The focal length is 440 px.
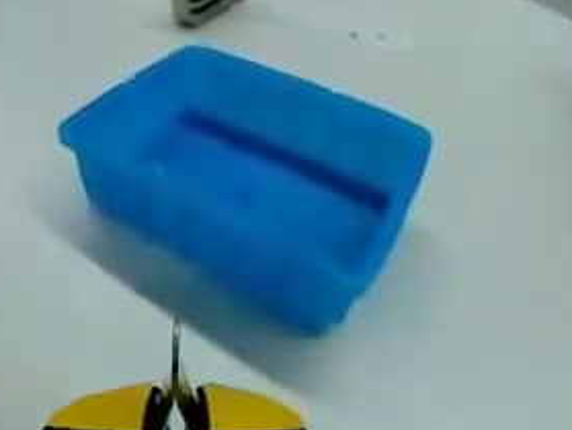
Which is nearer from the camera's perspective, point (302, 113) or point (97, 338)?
point (97, 338)

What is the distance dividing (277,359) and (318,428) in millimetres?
38

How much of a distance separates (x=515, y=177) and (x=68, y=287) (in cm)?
31.4

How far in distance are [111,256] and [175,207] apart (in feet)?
0.177

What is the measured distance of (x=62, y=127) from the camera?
19.5 centimetres

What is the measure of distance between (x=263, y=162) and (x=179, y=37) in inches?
7.93

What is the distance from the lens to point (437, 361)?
0.198 metres

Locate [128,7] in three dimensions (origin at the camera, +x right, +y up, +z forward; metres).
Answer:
(-0.174, 0.242, 0.438)

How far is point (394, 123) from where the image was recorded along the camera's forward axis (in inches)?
9.26

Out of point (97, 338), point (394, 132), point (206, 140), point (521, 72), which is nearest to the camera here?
point (97, 338)

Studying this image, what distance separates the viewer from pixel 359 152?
25.5 cm

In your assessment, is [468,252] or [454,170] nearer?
[468,252]

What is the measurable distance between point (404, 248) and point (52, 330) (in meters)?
0.190

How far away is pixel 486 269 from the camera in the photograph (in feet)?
0.789

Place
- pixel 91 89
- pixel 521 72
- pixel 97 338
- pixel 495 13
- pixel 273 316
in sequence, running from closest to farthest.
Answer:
pixel 97 338, pixel 273 316, pixel 91 89, pixel 521 72, pixel 495 13

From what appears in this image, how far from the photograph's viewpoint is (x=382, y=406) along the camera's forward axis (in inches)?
7.07

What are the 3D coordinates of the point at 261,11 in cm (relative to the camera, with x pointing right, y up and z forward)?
(-1.9, 23.0, 45.6)

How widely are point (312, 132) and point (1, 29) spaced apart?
0.393m

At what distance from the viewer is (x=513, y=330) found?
214mm

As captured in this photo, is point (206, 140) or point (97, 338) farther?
point (206, 140)

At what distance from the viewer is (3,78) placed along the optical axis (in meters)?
0.314

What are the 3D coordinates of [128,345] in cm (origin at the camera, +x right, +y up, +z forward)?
(-6.8, -6.0, 18.1)

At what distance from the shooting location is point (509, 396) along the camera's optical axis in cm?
18.7
